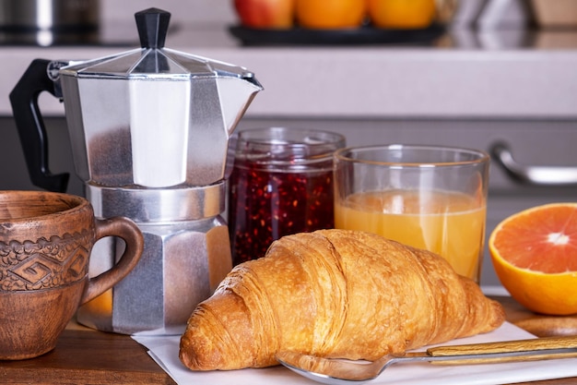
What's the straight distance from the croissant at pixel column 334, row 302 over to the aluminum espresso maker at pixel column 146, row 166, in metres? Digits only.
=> 0.121
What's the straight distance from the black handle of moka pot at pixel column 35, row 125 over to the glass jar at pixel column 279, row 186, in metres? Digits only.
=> 0.139
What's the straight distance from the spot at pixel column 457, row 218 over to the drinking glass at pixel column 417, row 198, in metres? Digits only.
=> 0.027
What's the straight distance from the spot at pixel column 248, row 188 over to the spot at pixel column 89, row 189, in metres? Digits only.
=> 0.099
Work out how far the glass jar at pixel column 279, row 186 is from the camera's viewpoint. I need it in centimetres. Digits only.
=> 78.4
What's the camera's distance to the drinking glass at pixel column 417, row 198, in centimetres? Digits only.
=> 76.5
